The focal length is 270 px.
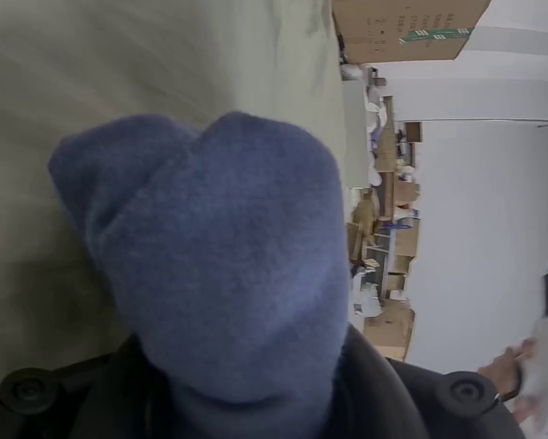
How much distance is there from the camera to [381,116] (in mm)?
1068

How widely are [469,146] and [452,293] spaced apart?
164.6 cm

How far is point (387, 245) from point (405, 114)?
139.9 centimetres

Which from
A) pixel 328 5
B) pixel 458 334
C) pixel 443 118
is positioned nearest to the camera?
pixel 328 5

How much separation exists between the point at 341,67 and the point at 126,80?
2.281ft

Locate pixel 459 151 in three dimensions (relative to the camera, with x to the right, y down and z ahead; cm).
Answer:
(201.5, -62.7, 244.0)

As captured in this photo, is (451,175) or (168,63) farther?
(451,175)

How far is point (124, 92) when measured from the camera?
0.067m

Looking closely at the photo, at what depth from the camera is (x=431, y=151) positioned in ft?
8.372

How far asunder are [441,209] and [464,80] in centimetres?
142.7

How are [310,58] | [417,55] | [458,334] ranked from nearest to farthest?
[310,58] → [417,55] → [458,334]

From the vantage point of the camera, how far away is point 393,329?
263.8 cm

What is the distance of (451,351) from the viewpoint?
2.761 meters

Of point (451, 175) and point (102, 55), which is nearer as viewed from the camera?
point (102, 55)

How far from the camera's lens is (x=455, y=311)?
8.876 feet

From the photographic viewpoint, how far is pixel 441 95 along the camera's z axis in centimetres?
234.9

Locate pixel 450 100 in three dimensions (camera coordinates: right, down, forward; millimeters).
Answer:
(1937, -1163, 2331)

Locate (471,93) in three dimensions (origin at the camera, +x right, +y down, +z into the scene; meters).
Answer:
(2.193, -1.224, 2.217)

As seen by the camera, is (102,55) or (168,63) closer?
(102,55)

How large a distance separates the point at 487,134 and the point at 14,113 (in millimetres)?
3376

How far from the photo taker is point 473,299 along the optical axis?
260.4cm

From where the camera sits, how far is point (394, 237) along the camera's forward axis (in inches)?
108.19

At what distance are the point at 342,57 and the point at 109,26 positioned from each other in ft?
2.566
